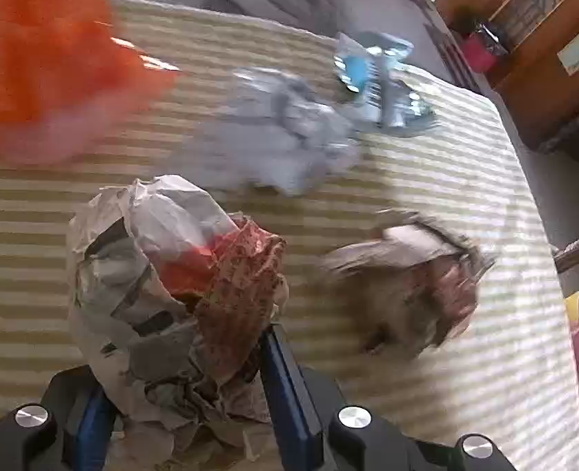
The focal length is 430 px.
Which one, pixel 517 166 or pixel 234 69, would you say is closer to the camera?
pixel 234 69

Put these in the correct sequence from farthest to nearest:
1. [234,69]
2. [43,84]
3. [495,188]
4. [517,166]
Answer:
1. [517,166]
2. [495,188]
3. [234,69]
4. [43,84]

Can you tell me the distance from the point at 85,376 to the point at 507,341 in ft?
0.854

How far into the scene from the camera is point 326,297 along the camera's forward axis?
0.198 metres

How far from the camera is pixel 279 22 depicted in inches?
10.65

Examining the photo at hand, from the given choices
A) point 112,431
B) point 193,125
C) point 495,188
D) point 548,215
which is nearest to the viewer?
point 112,431

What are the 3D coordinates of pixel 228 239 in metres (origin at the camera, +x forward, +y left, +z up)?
(0.099, 0.014, -0.001)

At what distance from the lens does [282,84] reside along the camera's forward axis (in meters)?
0.172

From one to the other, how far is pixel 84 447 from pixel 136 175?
0.435 feet

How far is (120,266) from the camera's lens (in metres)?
0.090

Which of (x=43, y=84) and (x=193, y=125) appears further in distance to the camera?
(x=193, y=125)

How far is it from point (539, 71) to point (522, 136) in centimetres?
38.8

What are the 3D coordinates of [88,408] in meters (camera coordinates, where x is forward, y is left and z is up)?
(0.075, 0.040, -0.036)

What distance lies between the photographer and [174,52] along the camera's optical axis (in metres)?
0.215

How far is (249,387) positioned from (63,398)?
0.047 metres

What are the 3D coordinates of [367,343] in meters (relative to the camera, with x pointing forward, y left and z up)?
(0.199, -0.039, -0.051)

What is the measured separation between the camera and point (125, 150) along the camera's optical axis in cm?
17.8

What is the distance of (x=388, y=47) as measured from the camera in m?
0.260

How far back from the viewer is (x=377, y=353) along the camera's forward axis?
7.89 inches

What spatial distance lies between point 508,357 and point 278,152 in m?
0.206

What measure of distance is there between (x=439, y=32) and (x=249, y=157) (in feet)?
1.128

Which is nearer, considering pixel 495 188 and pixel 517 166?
pixel 495 188

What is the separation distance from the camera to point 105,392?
0.084 m
